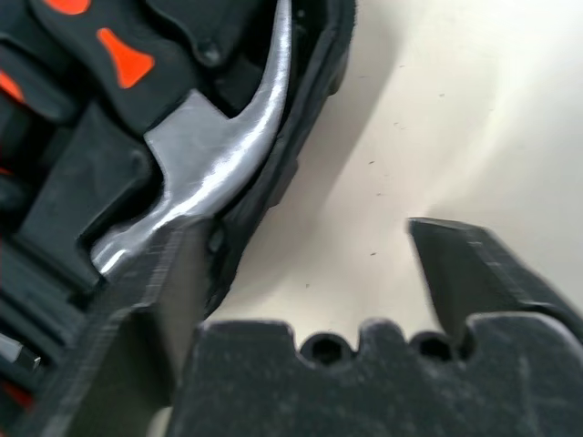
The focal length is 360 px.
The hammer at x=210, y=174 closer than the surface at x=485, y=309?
No

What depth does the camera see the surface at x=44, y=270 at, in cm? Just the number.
11.5

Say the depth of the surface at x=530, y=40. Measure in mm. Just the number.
114

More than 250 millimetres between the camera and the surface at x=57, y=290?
No

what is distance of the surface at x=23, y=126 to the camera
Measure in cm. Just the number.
12.0

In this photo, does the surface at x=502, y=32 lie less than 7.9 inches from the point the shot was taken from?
Yes

